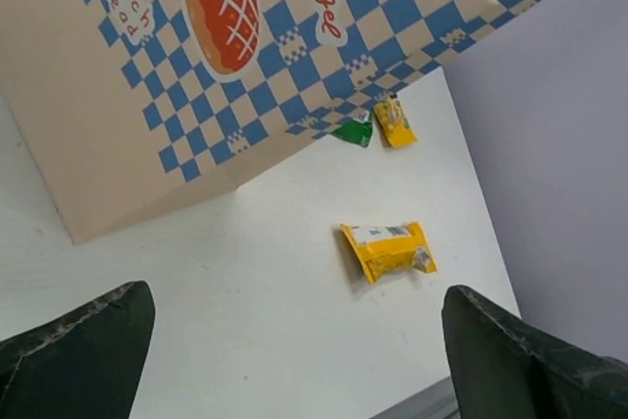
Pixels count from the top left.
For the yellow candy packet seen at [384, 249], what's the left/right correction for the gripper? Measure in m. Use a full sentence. To line the gripper up with the yellow candy packet seen at [384, 249], it needs to move 0.074 m to the right.
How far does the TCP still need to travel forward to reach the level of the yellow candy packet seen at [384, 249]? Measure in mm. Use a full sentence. The yellow candy packet seen at [384, 249] lies ahead of the gripper tips, along the gripper axis, by 250 mm.
